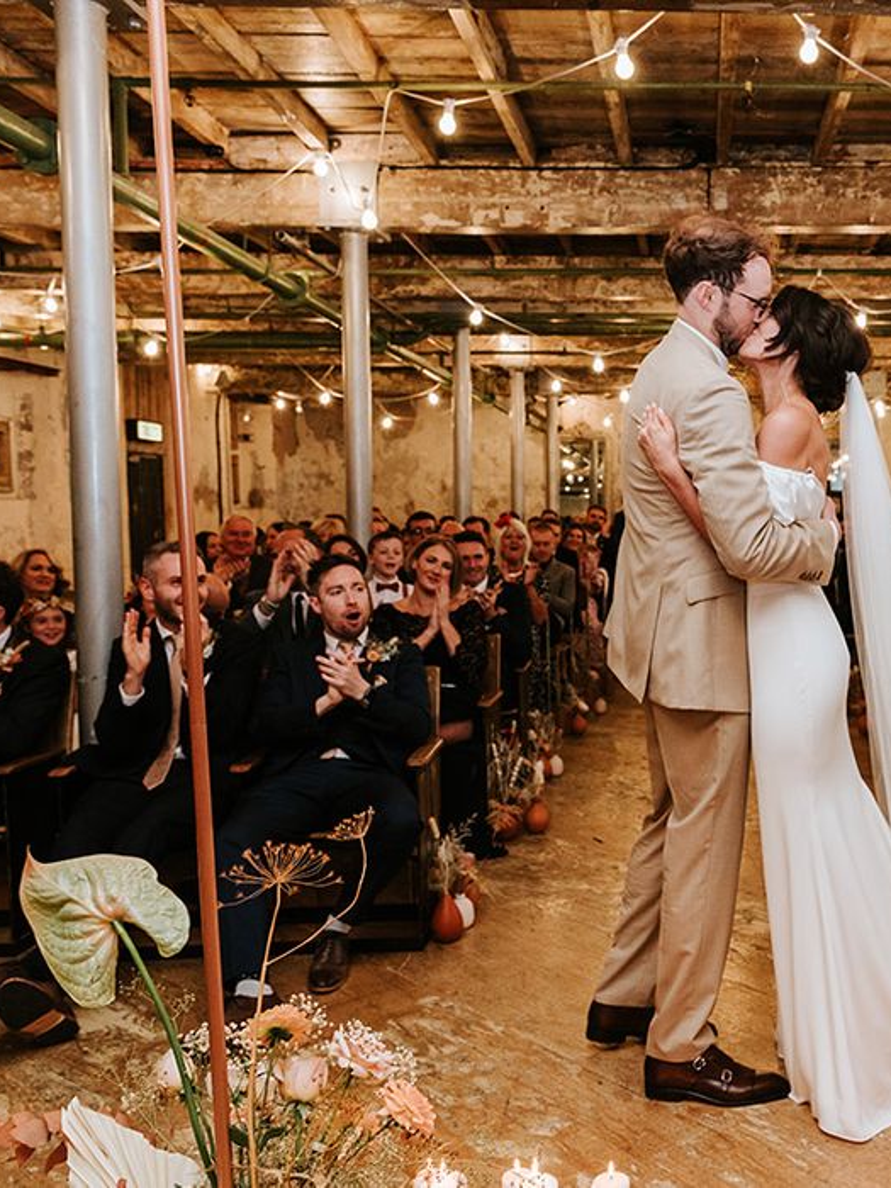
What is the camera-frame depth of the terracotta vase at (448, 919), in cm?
362.5
